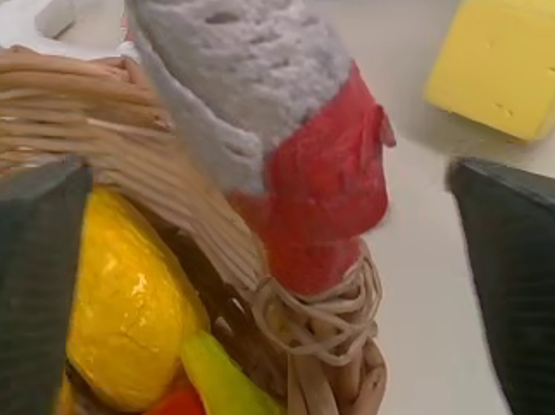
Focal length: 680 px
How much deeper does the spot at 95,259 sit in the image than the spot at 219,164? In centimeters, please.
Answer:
8.9
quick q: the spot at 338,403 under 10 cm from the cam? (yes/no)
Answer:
no
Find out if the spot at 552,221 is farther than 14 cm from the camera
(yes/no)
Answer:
no
